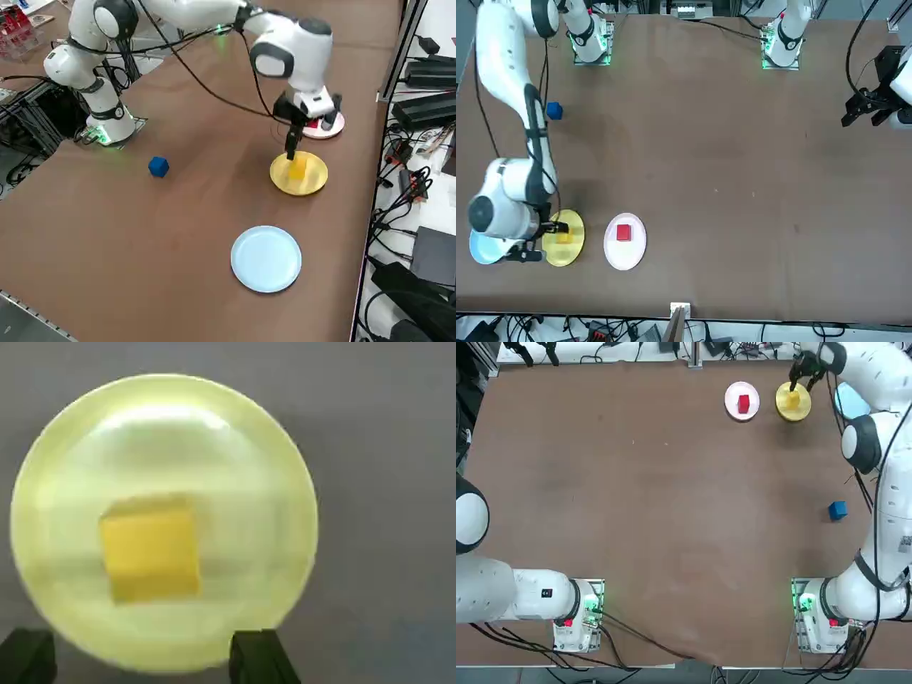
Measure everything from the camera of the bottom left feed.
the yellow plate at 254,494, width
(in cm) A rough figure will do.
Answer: About 19 centimetres.
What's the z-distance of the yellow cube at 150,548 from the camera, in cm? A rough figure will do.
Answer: 22 centimetres or so.
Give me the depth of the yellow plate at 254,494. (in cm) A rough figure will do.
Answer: Close to 26 centimetres.
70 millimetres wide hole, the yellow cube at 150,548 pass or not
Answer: Yes
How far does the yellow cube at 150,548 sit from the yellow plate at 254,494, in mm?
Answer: roughly 78 millimetres
